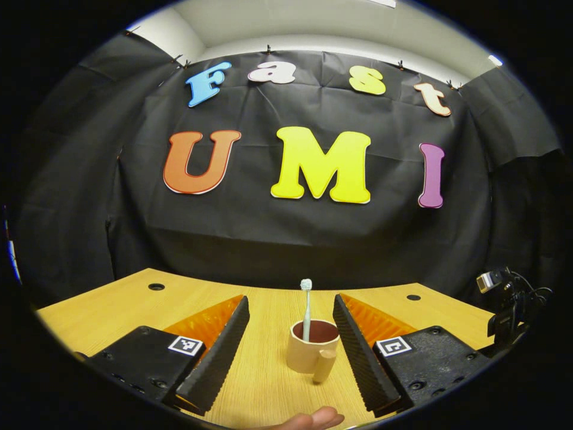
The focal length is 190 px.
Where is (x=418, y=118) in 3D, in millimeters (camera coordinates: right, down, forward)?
(584, -499, 595)

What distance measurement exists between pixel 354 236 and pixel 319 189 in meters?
0.207

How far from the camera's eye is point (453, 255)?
555mm

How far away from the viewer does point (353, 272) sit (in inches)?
23.04

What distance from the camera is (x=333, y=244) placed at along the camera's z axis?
22.68 inches

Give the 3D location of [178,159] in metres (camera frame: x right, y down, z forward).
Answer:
(-0.399, -0.231, 0.593)

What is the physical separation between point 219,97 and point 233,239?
67.3 cm

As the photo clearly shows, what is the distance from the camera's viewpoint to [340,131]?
616mm

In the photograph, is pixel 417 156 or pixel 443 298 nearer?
pixel 443 298

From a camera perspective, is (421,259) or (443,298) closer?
(443,298)

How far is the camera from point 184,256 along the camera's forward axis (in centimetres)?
56.7

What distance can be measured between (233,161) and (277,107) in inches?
11.91

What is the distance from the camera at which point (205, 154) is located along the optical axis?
23.87 inches

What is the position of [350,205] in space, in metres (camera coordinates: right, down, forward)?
(0.207, -0.035, 0.590)

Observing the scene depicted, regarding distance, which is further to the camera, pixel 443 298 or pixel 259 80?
pixel 259 80

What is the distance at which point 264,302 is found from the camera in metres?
0.462

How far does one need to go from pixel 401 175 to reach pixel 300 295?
0.588 m

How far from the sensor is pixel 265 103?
0.630 metres

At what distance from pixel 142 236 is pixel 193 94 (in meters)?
0.728

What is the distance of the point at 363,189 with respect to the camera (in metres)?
0.593

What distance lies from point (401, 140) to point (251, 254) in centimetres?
74.7
